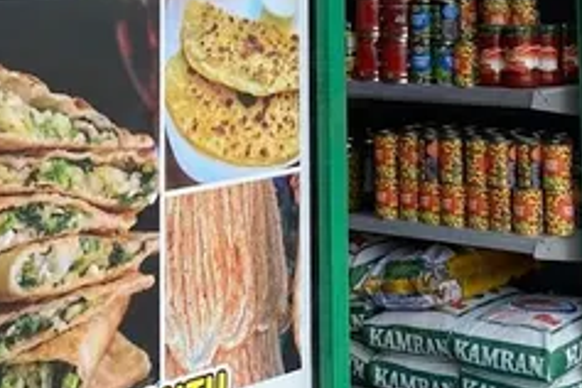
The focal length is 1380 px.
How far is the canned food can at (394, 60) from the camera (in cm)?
452.3
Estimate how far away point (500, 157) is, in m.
4.324
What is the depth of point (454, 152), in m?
4.430
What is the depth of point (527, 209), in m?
4.258
